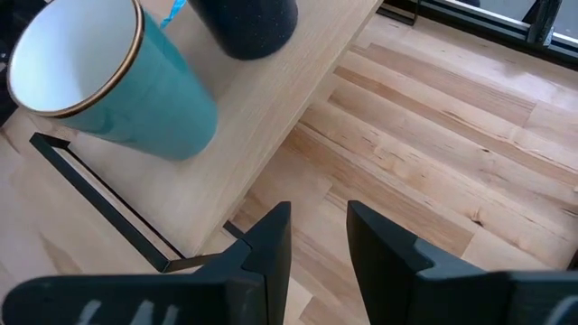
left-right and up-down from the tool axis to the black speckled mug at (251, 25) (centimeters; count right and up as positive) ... (-5, 8)
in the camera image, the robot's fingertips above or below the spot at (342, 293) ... above
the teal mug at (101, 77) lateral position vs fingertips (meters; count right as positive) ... -0.12
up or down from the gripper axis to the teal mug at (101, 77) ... up
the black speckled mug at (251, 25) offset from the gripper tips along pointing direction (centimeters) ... 17
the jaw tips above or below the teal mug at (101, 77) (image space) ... below
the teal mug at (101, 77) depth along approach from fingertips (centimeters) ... 7
